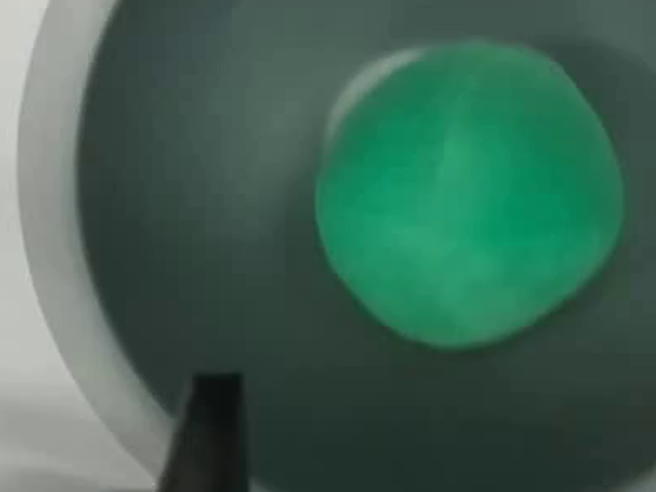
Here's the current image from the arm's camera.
In terms of depth, which comes first from the camera: the round grey sink seen at (207, 269) or the green plushie seen at (469, 194)? Tell me briefly.
=> That's the green plushie.
Estimate the camera's range to the point at (108, 35). Give it in centimetres. A rough figure will do. Tell me briefly.
=> I'd say 23 centimeters.
Please estimate how far the point at (171, 310) lies from the green plushie seen at (469, 194). Give it in centimetres. A rough figure will do. Tell me briefly.
=> Roughly 7 centimeters.
Find out if the point at (57, 212) is farther than 10 centimeters from the camera
=> Yep.
